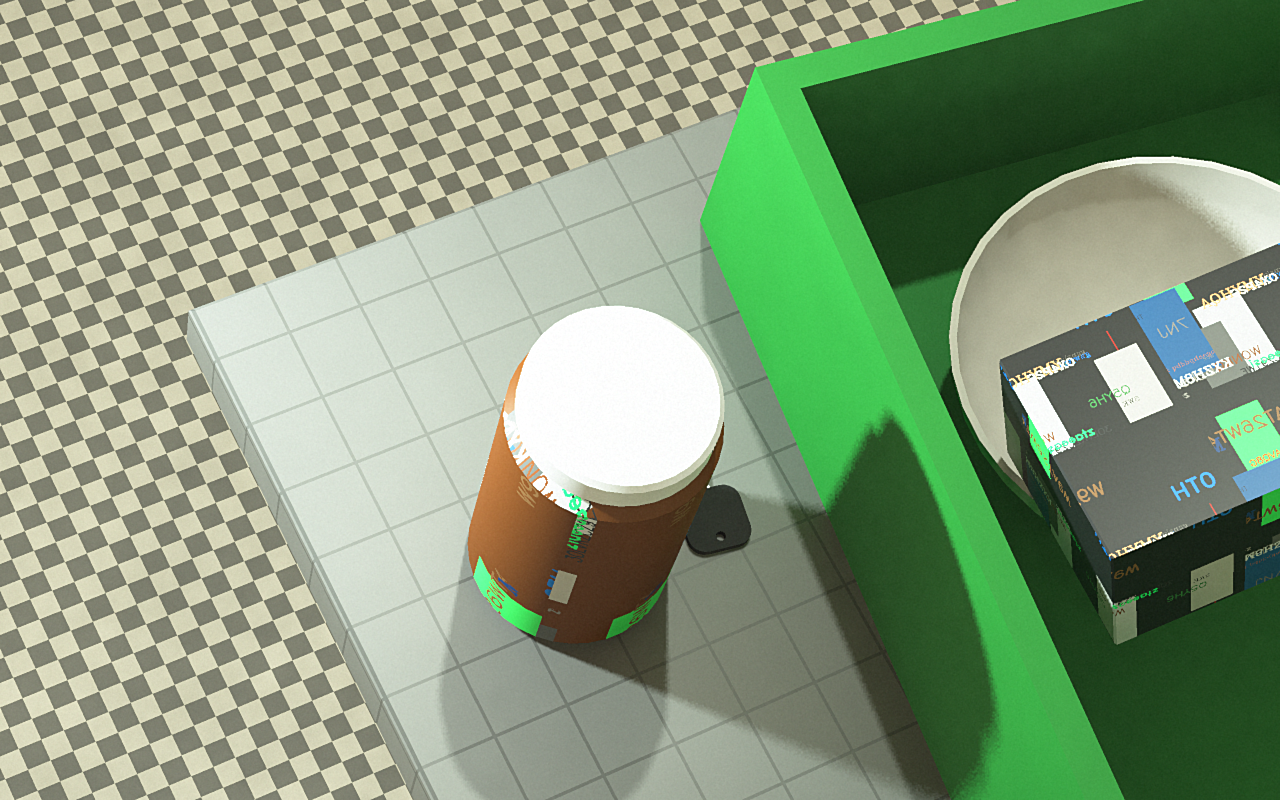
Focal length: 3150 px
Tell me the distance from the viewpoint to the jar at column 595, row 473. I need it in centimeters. 108.9 cm
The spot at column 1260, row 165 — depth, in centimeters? 135.7 cm
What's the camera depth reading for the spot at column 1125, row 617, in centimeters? 114.5 cm
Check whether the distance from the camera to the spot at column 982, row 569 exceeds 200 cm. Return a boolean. False
